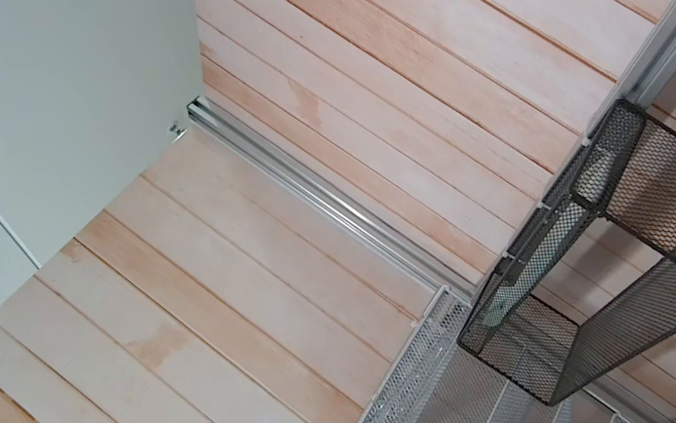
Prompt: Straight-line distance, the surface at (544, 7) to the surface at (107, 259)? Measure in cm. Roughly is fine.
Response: Approximately 67 centimeters.

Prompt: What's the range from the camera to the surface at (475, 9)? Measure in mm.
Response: 506 millimeters from the camera.

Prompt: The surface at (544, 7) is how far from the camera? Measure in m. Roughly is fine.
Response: It's 0.46 meters away.

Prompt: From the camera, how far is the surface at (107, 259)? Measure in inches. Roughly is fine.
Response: Roughly 33 inches from the viewpoint.

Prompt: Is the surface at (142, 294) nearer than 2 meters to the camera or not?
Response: Yes.

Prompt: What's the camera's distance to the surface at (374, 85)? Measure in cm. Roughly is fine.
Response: Its depth is about 66 centimeters.

